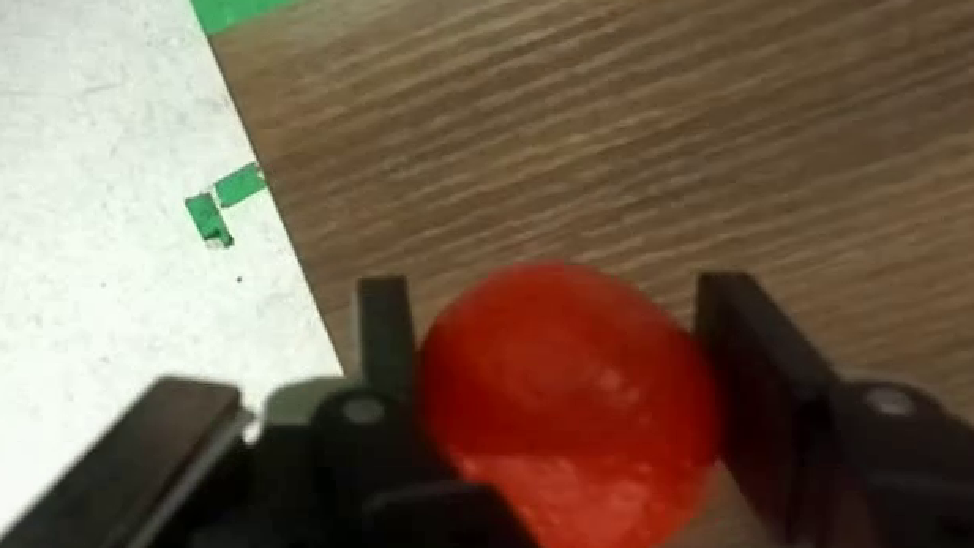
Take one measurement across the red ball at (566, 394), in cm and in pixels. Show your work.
True span: about 4.2 cm
Endpoints: (464, 292), (691, 519)
Span in pixels = sqrt((691 - 464)^2 + (519 - 292)^2) = 321 px
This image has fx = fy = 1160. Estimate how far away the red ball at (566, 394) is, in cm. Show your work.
Distance = focal length * true span / span in pixels = 1160 * 4.2 / 321 = 15.2 cm
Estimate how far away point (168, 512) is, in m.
0.106
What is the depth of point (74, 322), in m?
0.925
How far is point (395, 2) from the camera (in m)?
0.216
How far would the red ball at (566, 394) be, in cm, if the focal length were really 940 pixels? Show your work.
Distance = focal length * true span / span in pixels = 940 * 4.2 / 321 = 12.3 cm
